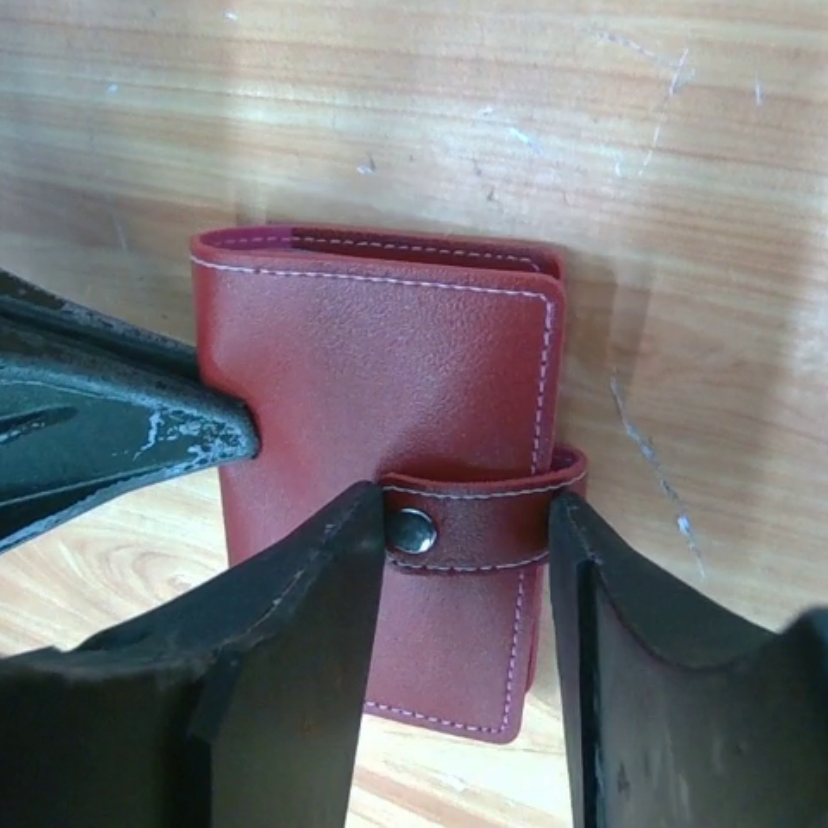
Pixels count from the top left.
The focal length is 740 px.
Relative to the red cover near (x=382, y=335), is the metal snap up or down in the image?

Down.

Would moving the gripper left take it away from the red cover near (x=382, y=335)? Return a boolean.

False

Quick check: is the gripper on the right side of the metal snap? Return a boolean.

True

